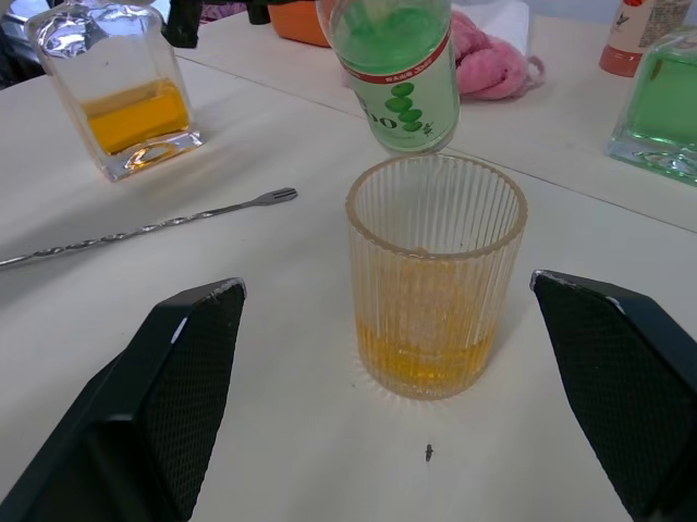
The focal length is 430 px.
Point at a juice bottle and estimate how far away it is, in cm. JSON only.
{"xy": [393, 46], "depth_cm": 18.2}
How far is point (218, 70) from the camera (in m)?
0.528
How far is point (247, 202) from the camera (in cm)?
31.6
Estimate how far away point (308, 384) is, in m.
0.208
